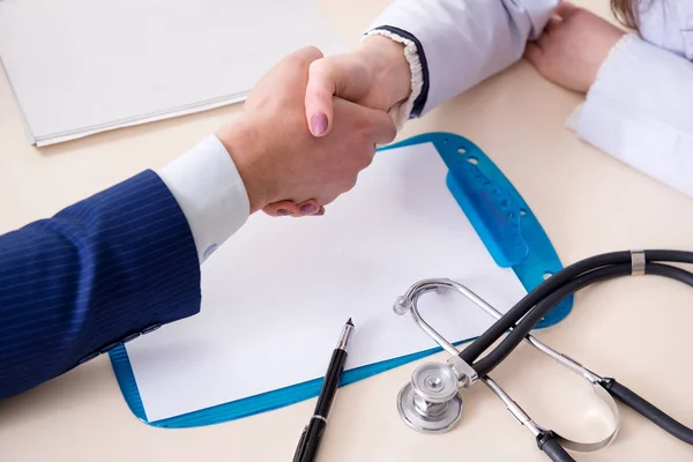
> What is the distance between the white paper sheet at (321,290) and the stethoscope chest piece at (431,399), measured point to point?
Around 12 cm
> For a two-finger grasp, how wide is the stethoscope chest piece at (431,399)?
Around 4 cm
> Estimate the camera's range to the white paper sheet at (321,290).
Around 79 cm
